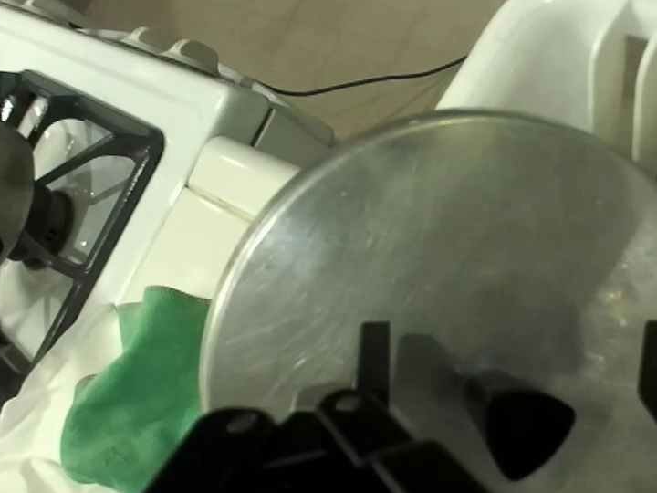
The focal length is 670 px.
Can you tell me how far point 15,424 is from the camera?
48.1cm

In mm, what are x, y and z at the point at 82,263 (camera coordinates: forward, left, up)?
(532, 185, -14)

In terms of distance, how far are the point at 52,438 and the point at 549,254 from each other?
39.0 cm

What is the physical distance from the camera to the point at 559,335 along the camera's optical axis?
0.589 ft

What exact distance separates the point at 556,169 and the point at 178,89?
385 mm

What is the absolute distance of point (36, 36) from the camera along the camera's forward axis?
2.194 feet

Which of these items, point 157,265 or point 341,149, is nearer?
point 341,149

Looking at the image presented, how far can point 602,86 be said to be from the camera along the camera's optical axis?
7.58 inches

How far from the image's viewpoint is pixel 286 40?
207.5 centimetres

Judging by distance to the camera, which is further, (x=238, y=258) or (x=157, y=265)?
(x=157, y=265)

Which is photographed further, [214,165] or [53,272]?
[53,272]

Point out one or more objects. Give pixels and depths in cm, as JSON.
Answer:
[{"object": "stove", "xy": [148, 88], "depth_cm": 53.4}]

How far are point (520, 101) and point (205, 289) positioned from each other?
0.274 m

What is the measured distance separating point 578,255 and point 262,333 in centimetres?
8.9

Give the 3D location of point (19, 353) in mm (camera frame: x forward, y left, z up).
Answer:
(537, 234, -83)

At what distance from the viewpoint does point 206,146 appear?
0.471m

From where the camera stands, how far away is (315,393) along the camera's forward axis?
17.6 centimetres

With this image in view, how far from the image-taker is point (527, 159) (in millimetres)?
178
